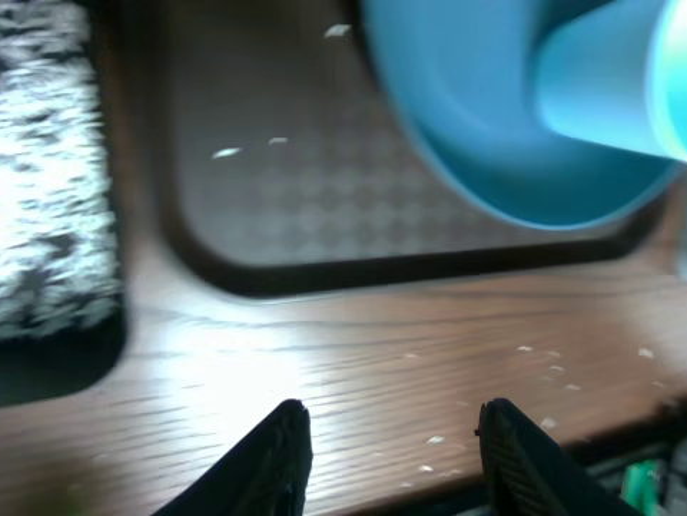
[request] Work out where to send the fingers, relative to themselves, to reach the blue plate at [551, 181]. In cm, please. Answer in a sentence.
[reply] For the jaws to reach the blue plate, they need to travel 8.5 cm to the right, 0.1 cm up and 16.9 cm forward.
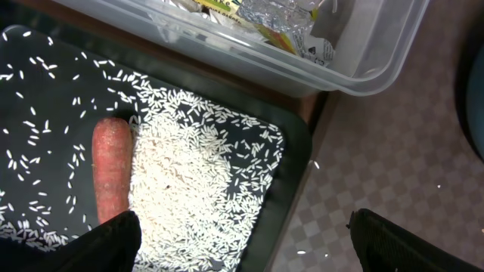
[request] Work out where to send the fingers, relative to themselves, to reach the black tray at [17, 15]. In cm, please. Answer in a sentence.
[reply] For the jaws to reach the black tray, they need to travel 17.9 cm to the left, 7.3 cm up and 14.5 cm forward.
